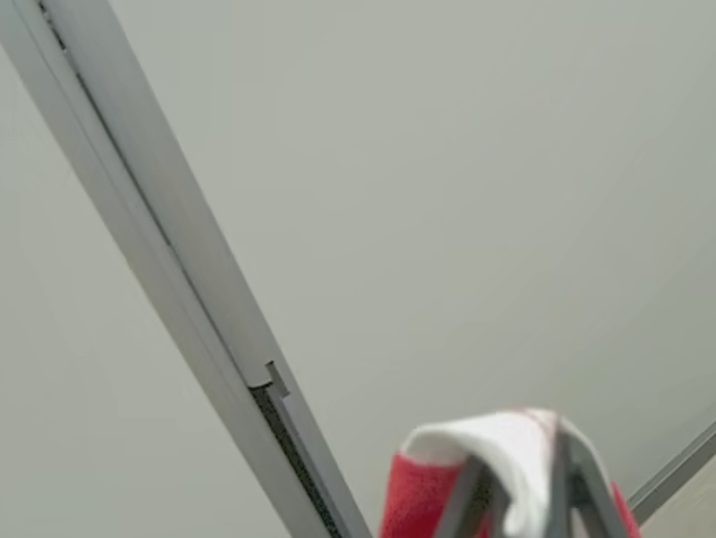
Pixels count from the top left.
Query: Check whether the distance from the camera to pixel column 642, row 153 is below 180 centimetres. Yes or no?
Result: Yes
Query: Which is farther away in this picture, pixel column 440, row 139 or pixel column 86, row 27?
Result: Pixel column 440, row 139
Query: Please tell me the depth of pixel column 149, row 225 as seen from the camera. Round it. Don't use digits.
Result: Sixty-two centimetres
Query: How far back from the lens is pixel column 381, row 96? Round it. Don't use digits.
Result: Sixty-nine centimetres
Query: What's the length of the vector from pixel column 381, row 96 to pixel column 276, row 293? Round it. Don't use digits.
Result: Eighteen centimetres
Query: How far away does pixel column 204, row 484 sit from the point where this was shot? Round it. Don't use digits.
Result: Sixty-six centimetres
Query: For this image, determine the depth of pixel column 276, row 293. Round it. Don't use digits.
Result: Sixty-seven centimetres
